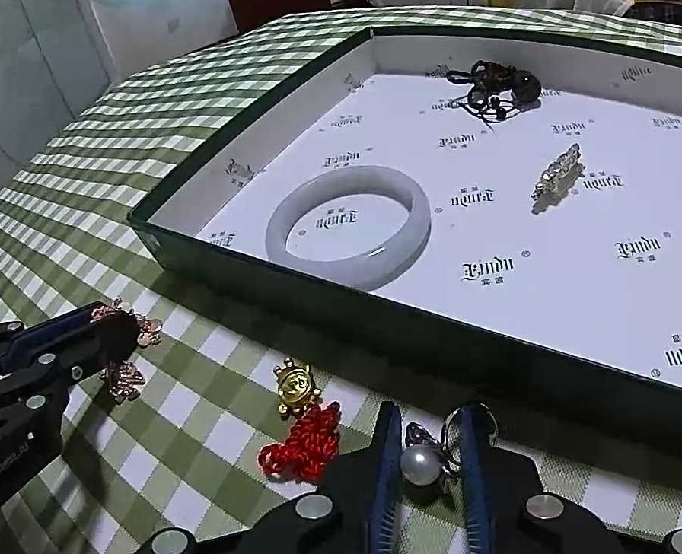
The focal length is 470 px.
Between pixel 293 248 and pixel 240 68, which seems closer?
pixel 293 248

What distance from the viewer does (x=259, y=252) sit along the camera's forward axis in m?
0.21

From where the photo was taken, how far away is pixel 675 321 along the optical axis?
126mm

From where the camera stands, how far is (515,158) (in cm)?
20.6

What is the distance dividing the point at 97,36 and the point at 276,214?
103.13 inches

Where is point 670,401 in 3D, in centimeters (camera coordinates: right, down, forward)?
(7.2, 2.8, 8.3)

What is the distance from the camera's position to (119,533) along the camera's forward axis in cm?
13.3

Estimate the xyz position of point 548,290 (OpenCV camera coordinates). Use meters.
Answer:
(0.071, 0.004, 0.151)

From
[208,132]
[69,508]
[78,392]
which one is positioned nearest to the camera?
[69,508]

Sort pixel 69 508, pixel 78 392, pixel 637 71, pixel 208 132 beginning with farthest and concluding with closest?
pixel 208 132
pixel 637 71
pixel 78 392
pixel 69 508

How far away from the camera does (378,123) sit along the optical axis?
25.8cm

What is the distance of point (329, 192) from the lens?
216 mm

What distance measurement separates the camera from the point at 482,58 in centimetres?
26.2

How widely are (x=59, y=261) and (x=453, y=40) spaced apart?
0.29m

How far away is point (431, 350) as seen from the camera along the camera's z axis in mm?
127

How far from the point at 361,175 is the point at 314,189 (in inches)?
0.87

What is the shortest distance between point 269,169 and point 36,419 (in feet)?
0.58

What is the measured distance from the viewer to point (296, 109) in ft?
0.87

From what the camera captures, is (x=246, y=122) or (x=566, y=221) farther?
(x=246, y=122)

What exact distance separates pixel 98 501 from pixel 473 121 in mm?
250

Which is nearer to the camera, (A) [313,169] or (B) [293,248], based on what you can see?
(B) [293,248]

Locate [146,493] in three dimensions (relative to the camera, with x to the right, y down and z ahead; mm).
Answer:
(-71, 73, 142)

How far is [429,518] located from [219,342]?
0.340 ft
